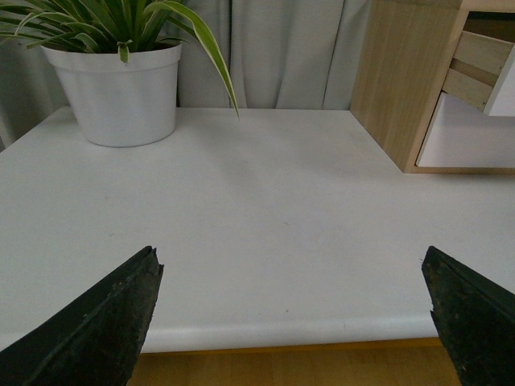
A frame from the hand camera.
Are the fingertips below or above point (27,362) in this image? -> Above
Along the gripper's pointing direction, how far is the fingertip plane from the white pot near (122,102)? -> 350 mm
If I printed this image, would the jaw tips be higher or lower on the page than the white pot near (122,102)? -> Lower
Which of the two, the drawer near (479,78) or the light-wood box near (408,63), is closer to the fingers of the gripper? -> The drawer
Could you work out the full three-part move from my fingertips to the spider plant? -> 171 mm left, 52 mm up and 353 mm forward
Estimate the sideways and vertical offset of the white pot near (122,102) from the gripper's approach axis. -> 188 mm left and 36 mm down
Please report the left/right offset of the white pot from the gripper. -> 188 mm left
